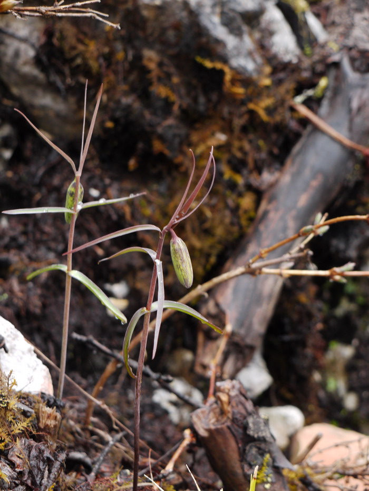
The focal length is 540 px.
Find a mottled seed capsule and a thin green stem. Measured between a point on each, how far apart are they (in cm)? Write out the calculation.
Mottled seed capsule: at (181, 261), depth: about 22.7 cm
Thin green stem: at (67, 292), depth: about 26.1 cm
Difference in the image plane: about 5.8 cm
Depth difference = 26.1 - 22.7 = 3.4 cm
Distance = sqrt(difference in the image plane^2 + depth difference^2) = sqrt(5.8^2 + 3.4^2) = 6.7 cm
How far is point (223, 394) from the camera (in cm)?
28.9
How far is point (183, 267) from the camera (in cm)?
22.7
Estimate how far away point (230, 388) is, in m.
0.290
